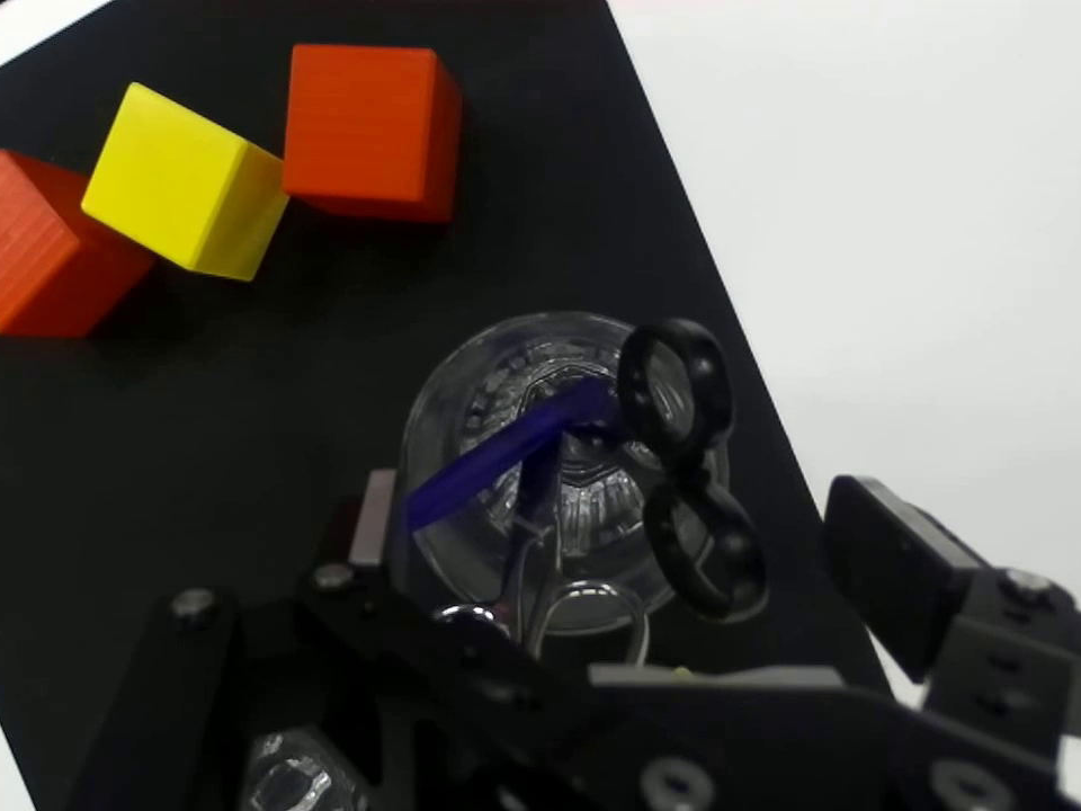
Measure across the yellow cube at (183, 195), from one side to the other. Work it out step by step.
Physical size ≈ 4.9 cm
Edge pixels: (154, 251), (220, 126)
Size in pixels = √((220 - 154)² + (251 - 126)²) = 141 px
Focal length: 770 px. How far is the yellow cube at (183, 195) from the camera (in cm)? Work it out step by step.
Depth = focal length · physical size / size in pixels = 770 · 4.9 / 141 = 26.8 cm
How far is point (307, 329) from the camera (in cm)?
31.8
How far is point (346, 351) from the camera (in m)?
0.316
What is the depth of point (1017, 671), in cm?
8.8
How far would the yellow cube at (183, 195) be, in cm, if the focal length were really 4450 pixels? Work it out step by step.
Depth = focal length · physical size / size in pixels = 4450 · 4.9 / 141 = 154.6 cm
